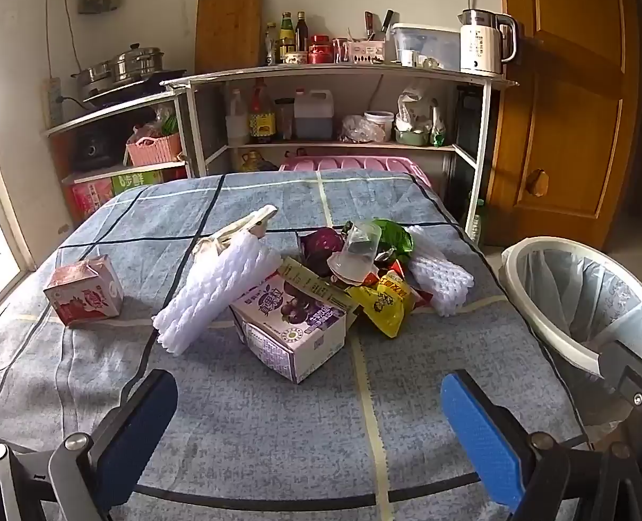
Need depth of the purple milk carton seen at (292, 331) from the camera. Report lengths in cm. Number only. 21.0
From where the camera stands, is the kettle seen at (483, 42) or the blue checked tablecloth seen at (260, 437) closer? blue checked tablecloth
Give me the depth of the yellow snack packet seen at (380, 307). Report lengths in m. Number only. 0.252
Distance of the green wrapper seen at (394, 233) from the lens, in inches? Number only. 12.2
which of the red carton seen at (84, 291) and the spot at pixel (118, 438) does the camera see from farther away red carton seen at (84, 291)
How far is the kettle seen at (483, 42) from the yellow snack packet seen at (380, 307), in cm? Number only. 100.4
